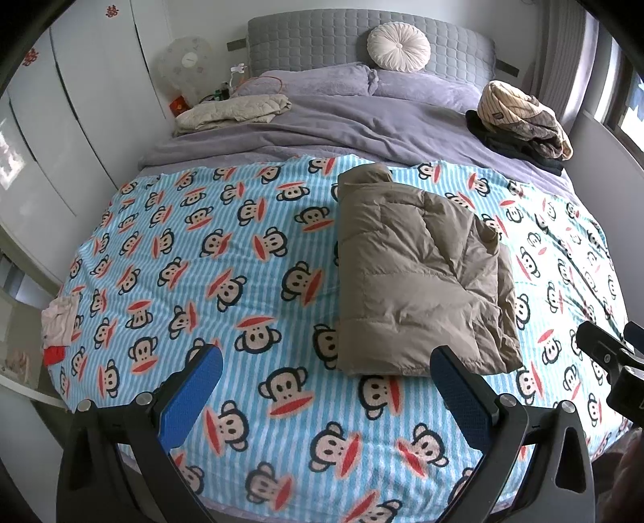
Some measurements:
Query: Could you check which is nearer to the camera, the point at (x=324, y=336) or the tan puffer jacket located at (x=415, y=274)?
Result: The tan puffer jacket located at (x=415, y=274).
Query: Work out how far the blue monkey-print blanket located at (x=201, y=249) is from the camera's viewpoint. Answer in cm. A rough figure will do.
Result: 48 cm.
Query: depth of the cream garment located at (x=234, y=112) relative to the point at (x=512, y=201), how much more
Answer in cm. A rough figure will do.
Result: 22 cm.
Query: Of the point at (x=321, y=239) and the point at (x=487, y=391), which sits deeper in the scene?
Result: The point at (x=321, y=239).
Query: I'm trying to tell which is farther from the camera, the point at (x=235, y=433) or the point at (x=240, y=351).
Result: The point at (x=240, y=351).
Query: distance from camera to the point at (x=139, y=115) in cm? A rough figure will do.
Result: 116 cm.
